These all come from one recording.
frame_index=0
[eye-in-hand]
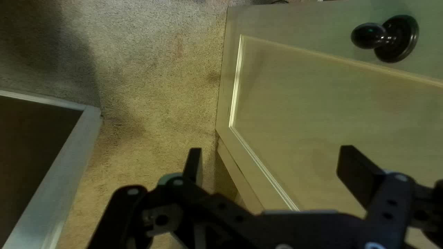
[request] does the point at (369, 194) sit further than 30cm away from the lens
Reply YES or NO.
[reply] NO.
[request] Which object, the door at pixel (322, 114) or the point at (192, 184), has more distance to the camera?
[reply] The door at pixel (322, 114).
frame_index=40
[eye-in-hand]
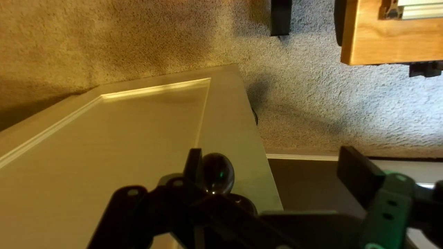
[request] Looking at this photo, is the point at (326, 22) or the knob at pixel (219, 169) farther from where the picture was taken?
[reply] The point at (326, 22).
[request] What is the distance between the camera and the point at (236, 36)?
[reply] 106.4cm.
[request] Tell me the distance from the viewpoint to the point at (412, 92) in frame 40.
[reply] 112.7cm.
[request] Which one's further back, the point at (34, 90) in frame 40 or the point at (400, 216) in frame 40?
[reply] The point at (34, 90) in frame 40.
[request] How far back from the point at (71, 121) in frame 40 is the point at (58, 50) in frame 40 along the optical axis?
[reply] 37.1cm.
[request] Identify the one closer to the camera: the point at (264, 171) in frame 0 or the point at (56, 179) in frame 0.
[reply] The point at (56, 179) in frame 0.
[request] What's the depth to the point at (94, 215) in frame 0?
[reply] 143.0cm.
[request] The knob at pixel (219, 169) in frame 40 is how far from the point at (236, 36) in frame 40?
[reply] 94.6cm.
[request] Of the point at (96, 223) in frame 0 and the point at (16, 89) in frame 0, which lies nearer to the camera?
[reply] The point at (16, 89) in frame 0.
